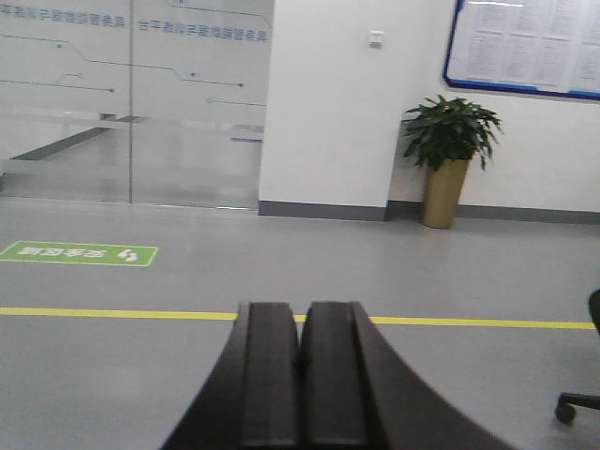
depth from camera for the spot at (412, 226)
Report lengths in cm.
=> Estimated at 338 centimetres.
Tell me the distance from the viewpoint to the spot at (353, 157). Report lengths in cm.
=> Maybe 330 centimetres.
how far away is the spot at (118, 275) from the camera in this shot
Report lengths in cm.
=> That's 223 centimetres.
What is the depth value of the notice board at pixel (525, 48) in cm?
=> It's about 345 centimetres away.
The chair castor at pixel (564, 409) and the spot at (270, 334): which of them is farther from the lens?
=> Farther: the chair castor at pixel (564, 409)
In terms of depth, which comes first from the camera: the spot at (343, 336) or the spot at (113, 84)?
=> It's the spot at (343, 336).
Please determine how far apart the spot at (353, 157) and the chair castor at pixel (564, 409) are. Report lengths in cm.
=> It's about 211 centimetres.
At what distance from the camera does the spot at (123, 262) appear in cm?
=> The spot at (123, 262) sits about 238 centimetres away.
